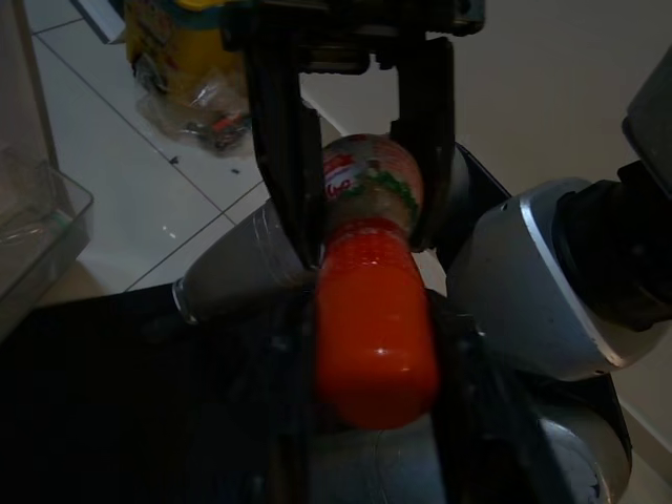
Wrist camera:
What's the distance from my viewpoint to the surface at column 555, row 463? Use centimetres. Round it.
About 6 centimetres
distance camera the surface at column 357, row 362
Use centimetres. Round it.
About 8 centimetres
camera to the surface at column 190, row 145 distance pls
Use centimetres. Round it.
About 96 centimetres
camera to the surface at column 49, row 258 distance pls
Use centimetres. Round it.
About 45 centimetres
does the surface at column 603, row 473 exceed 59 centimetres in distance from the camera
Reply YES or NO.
NO
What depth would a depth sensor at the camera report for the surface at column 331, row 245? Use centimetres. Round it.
About 12 centimetres
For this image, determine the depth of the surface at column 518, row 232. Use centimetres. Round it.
About 25 centimetres
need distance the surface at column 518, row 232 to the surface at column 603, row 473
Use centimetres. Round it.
About 15 centimetres
